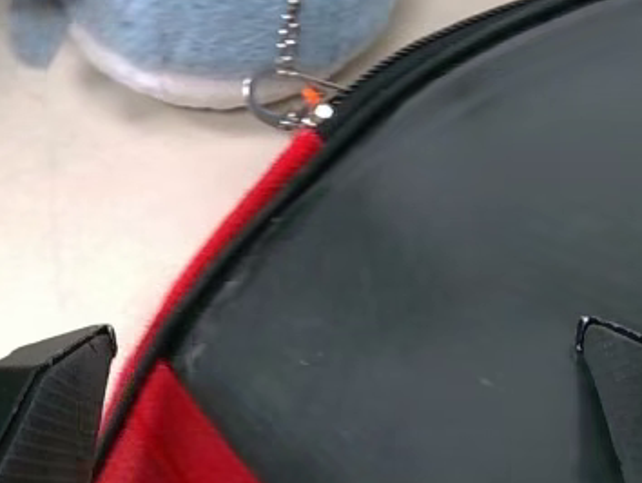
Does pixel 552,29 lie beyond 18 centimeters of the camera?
Nope
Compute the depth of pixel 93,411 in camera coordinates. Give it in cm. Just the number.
9.1
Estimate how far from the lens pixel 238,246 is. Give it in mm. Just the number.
118
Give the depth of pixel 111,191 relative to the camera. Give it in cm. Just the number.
16.5
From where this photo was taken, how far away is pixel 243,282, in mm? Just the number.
116
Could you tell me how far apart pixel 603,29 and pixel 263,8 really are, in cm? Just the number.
6.5
